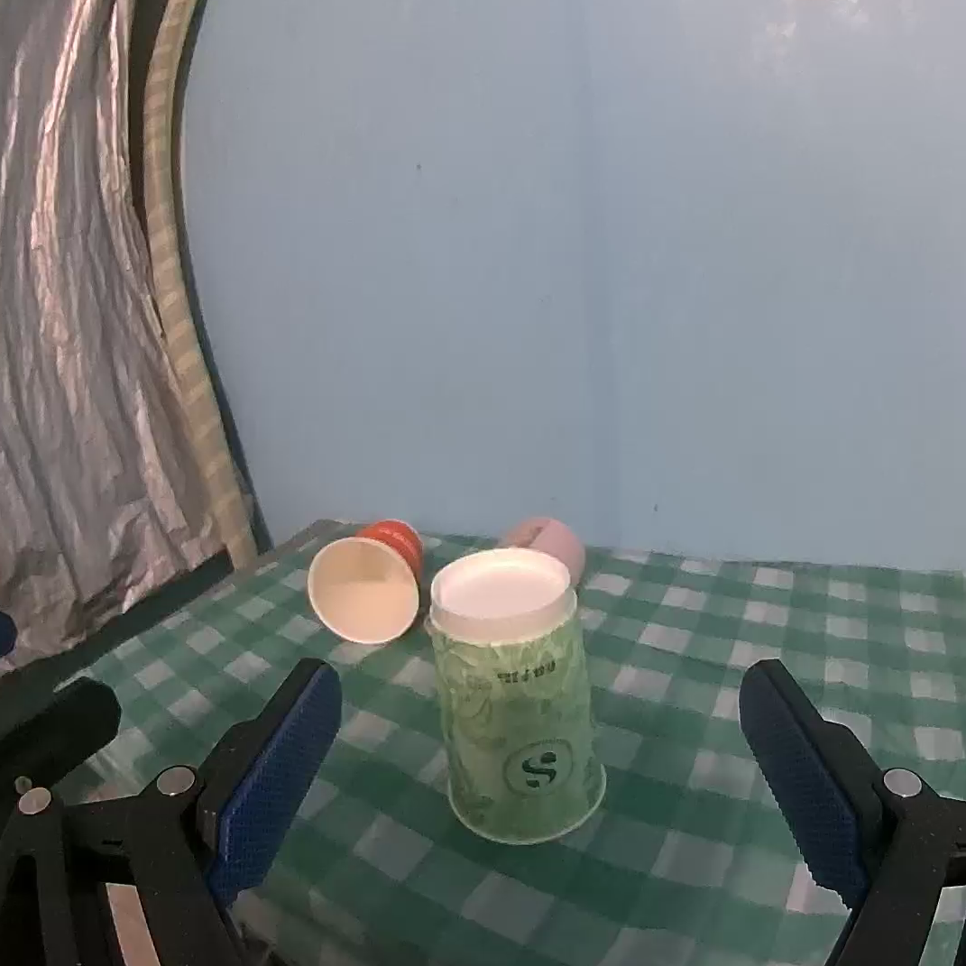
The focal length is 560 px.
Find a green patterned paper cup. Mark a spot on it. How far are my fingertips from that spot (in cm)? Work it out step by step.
Where the fingertips would meet: at (547, 673), depth ≈ 12.9 cm
Green patterned paper cup: at (527, 775), depth ≈ 23.0 cm
Forward = object depth − fingertip depth = 23.0 − 12.9 = 10.1 cm
Right of the fingertips ≈ -0.8 cm
Down from the fingertips ≈ 7.7 cm
Total distance = √(forward² + right² + down²) = √(10.1² + (-0.8)² + 7.7²) = 12.7 cm
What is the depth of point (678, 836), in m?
0.241
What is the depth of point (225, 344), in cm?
63.4
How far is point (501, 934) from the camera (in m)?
0.196
